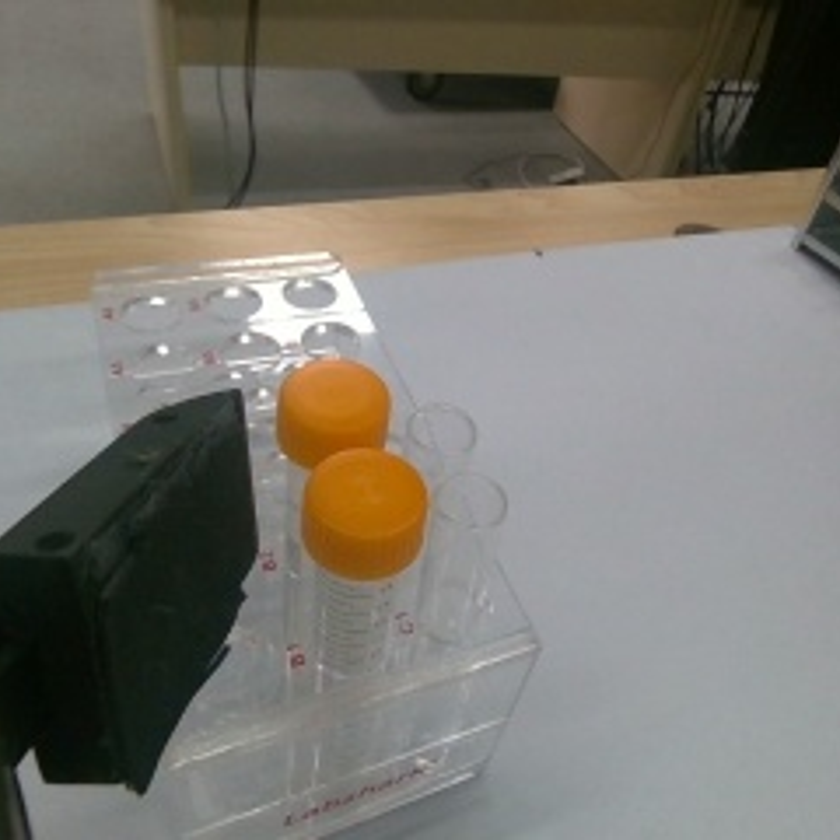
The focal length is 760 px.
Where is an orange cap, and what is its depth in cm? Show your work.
Location: (365, 498)
Endpoints: (364, 449), (364, 579)
Size in pixels = 579 - 449 = 130 px
Physical size ≈ 2.2 cm
Distance = focal length × physical size / size in pixels = 760 × 2.2 / 130 = 12.9 cm
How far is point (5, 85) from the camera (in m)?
1.865
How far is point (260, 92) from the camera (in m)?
2.075
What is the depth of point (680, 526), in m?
0.296
